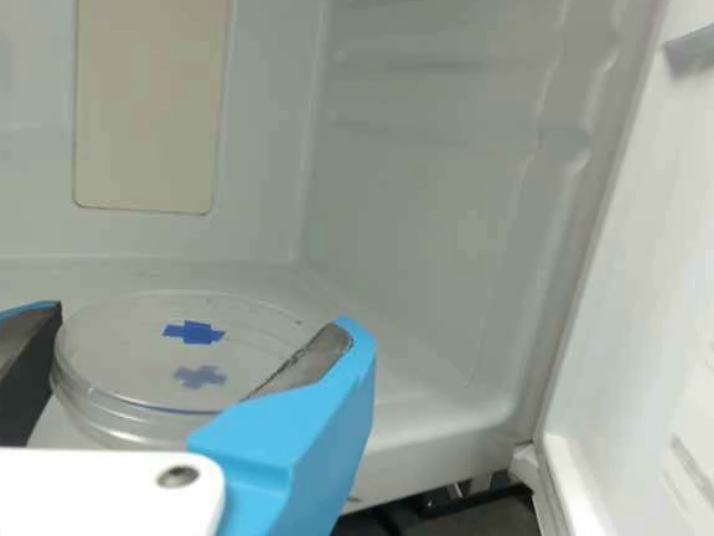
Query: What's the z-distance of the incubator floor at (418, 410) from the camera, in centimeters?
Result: 27.8 cm
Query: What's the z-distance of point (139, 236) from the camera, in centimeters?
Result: 43.9 cm
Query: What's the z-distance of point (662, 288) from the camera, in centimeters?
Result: 18.3 cm
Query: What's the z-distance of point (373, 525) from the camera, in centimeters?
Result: 27.0 cm
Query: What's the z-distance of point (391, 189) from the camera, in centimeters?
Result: 38.6 cm
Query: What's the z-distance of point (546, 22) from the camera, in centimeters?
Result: 27.7 cm
